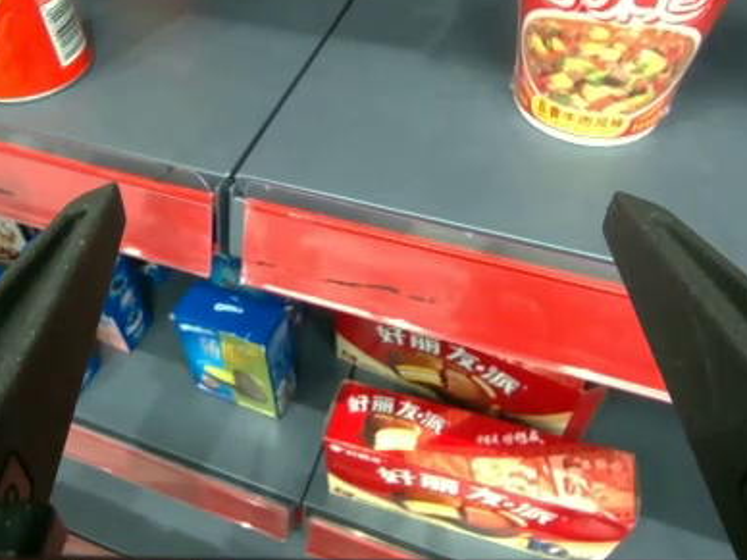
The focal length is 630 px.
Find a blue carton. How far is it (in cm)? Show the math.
Position in the image: (241, 353)
Edge pixels: (174, 323), (296, 364)
Apparent size = sqrt((296 - 174)^2 + (364 - 323)^2) = 129 px
Physical size ≈ 13.4 cm
Distance = focal length * physical size / apparent size = 630 * 13.4 / 129 = 65.4 cm
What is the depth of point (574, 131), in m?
0.287
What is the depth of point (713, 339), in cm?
8.9
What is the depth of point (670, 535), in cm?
58.3
